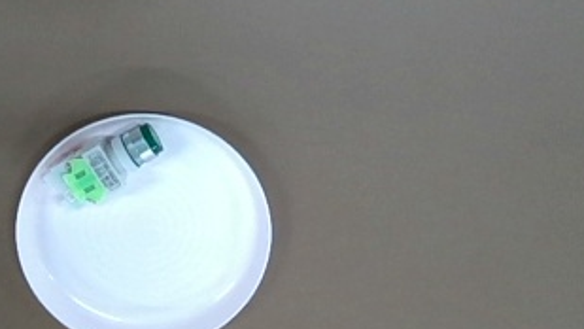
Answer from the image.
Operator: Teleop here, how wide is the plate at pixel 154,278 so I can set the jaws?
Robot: 18.5 cm
